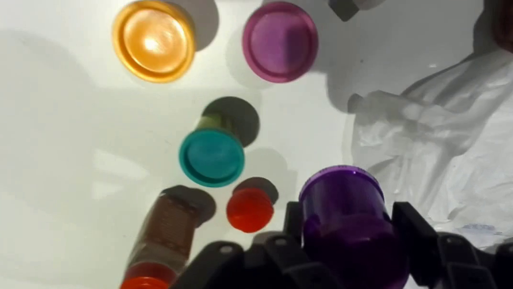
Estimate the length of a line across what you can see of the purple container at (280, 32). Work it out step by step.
Actual size ≈ 5.0 cm
Opposite edges: (242, 42), (318, 42)
Size in pixels = 318 - 242 = 76 px
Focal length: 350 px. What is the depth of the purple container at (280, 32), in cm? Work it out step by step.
Depth = focal length · actual size / size in pixels = 350 · 5.0 / 76 = 23.0 cm
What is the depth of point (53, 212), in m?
0.353
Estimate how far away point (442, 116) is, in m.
0.259
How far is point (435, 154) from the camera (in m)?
0.267
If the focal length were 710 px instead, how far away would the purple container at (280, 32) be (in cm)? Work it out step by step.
Depth = focal length · actual size / size in pixels = 710 · 5.0 / 76 = 46.7 cm
